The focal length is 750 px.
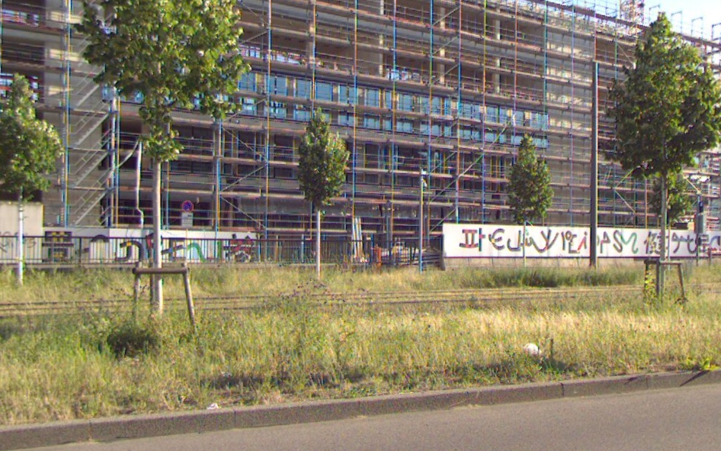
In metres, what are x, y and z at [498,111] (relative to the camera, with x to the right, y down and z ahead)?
(10.62, -8.34, 56.83)

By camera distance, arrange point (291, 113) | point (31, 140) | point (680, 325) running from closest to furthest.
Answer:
1. point (680, 325)
2. point (31, 140)
3. point (291, 113)

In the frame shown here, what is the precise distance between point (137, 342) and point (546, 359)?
4.77 m

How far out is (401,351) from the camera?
805 cm

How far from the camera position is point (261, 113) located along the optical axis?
4679 cm

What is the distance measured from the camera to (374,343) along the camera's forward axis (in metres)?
8.92

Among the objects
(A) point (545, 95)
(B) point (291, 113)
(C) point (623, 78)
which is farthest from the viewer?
(A) point (545, 95)

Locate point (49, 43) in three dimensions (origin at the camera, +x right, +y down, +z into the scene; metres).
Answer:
(-17.10, -9.63, 42.22)

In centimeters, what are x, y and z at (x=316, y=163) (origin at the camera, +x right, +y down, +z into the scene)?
(-154, -215, 2727)

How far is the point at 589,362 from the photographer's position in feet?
25.0

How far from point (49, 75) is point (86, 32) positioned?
36056 mm

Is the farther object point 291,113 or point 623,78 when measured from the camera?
point 291,113

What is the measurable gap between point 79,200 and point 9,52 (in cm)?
1076

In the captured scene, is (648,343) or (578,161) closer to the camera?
(648,343)

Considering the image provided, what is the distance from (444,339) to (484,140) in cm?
5097

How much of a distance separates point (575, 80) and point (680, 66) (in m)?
49.9

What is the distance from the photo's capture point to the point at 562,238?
52719 millimetres

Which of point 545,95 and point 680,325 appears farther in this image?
point 545,95

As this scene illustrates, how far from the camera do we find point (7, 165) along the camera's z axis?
22708 mm

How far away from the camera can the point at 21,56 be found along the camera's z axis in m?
46.6

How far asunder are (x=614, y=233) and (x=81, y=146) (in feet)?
123

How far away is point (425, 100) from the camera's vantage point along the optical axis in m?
52.6

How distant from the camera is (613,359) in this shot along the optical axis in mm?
7591
